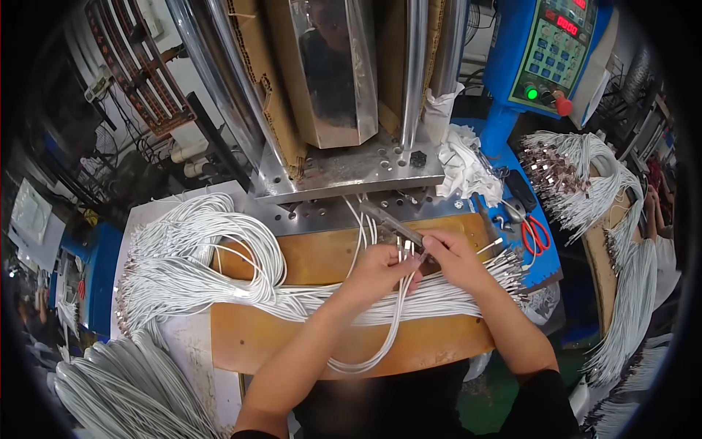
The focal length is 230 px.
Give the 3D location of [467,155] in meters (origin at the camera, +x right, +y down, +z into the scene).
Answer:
(0.251, -0.135, 0.405)

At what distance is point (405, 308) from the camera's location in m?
0.319

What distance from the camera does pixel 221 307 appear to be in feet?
1.176

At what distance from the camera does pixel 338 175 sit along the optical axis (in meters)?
0.312

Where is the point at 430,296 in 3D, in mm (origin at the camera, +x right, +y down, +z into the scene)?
(132, 120, 322)

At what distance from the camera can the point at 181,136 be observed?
932 mm

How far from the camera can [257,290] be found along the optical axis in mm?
324

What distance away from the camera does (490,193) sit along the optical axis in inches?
15.36

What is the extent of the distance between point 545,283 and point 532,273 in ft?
0.180

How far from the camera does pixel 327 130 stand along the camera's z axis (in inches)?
10.35

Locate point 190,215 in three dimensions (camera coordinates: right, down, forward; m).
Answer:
(-0.371, -0.012, 0.442)

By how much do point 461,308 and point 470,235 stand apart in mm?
141

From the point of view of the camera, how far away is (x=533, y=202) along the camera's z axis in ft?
1.210

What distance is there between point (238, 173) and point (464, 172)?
0.466 metres

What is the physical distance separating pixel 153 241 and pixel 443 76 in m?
0.738

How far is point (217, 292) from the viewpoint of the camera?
12.90 inches
